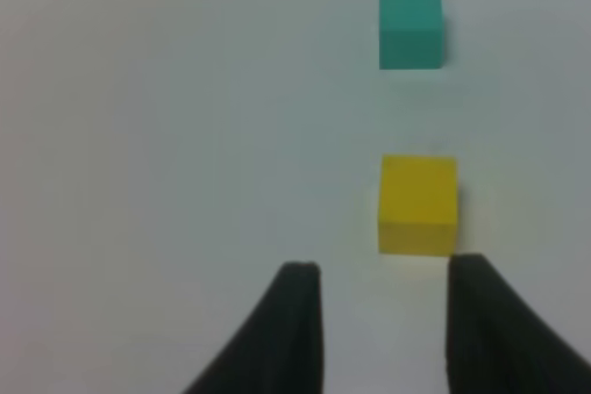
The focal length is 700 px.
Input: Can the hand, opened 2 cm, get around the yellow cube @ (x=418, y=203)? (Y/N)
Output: N.
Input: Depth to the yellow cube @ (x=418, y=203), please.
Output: The yellow cube @ (x=418, y=203) lies at roughly 34.2 cm from the camera.
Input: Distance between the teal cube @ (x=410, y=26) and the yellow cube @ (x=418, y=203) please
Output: distance from the teal cube @ (x=410, y=26) to the yellow cube @ (x=418, y=203) is roughly 11.9 cm
